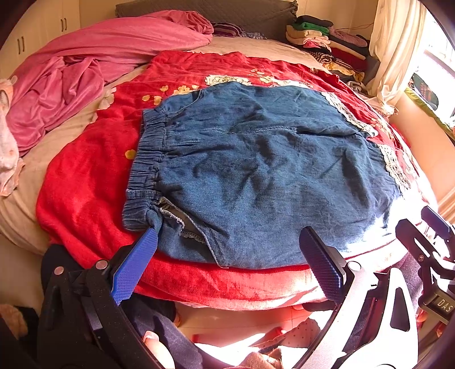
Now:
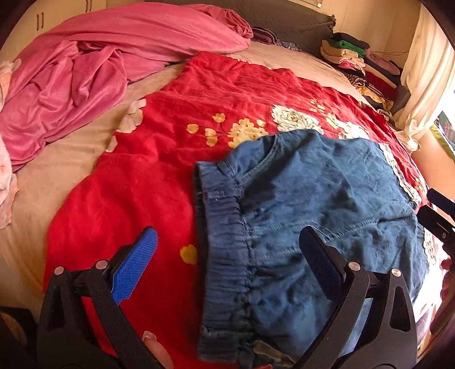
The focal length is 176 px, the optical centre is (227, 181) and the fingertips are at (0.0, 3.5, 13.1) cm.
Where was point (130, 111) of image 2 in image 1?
[105, 96]
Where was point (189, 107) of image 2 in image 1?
[144, 86]
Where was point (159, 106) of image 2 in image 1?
[125, 89]
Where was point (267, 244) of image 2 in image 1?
[176, 137]
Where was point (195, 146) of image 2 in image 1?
[147, 107]
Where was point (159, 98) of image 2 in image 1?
[125, 85]
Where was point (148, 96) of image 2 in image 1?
[118, 85]
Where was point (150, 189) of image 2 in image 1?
[115, 129]
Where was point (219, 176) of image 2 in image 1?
[154, 113]
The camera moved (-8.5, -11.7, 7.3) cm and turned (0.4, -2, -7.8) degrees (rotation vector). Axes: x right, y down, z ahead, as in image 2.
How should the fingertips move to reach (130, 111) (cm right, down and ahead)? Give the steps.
Match in image 1: (105, 96)
Lens distortion: too large to triangulate
Estimated depth ≈ 23.3 cm
Right of the camera ≈ -15.3 cm
Down from the camera ≈ -11.1 cm
From the fingertips = (right, down, depth) - fingertips = (-15.3, -11.1, 23.3) - (0.0, 3.5, 13.1) = (-15.3, -14.6, 10.2) cm
Between the fingers? no
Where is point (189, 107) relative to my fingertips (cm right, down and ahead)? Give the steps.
Match in image 1: (144, 86)
Lens distortion: too large to triangulate
Estimated depth ≈ 25.5 cm
Right of the camera ≈ -6.0 cm
Down from the camera ≈ -11.6 cm
From the fingertips = (right, down, depth) - fingertips = (-6.0, -11.6, 25.5) - (0.0, 3.5, 13.1) = (-6.0, -15.1, 12.4) cm
Between the fingers? no
